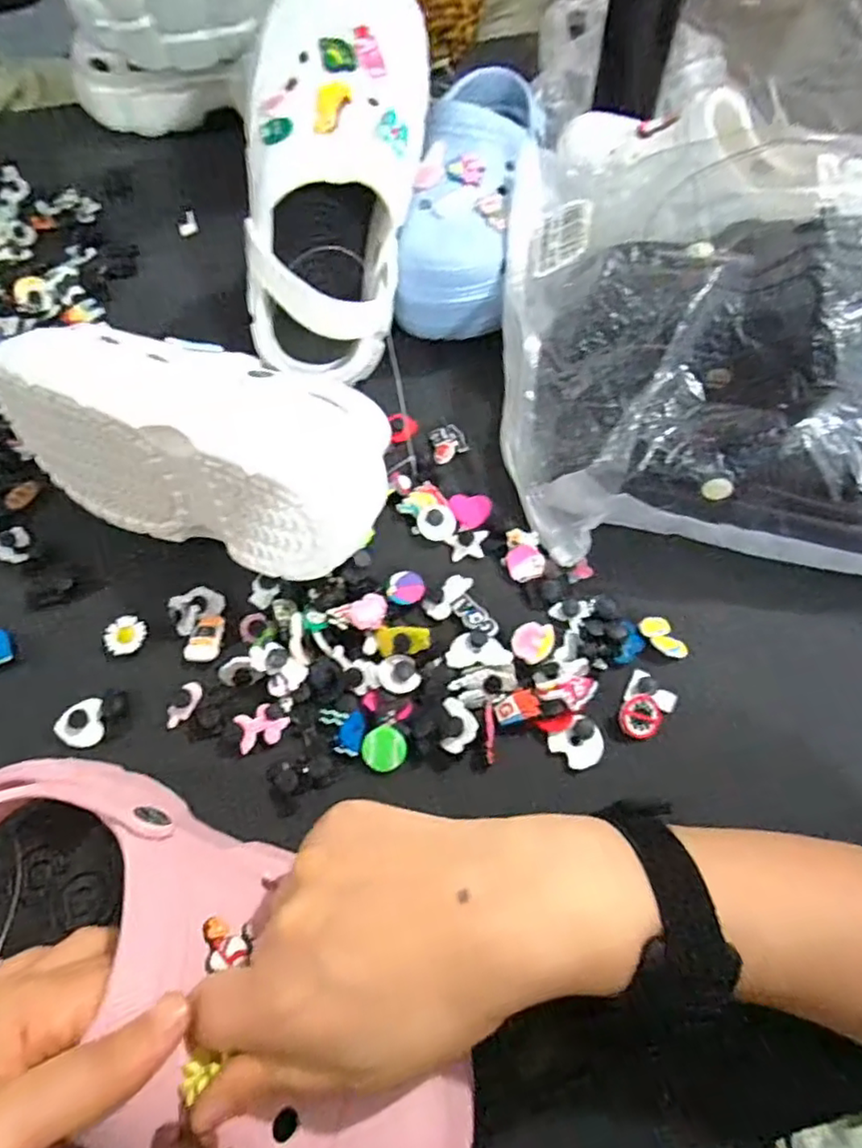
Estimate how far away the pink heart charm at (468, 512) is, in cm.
41.0
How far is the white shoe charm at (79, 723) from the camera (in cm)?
35.5
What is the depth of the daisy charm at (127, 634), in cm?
37.8
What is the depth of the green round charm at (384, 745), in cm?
33.8
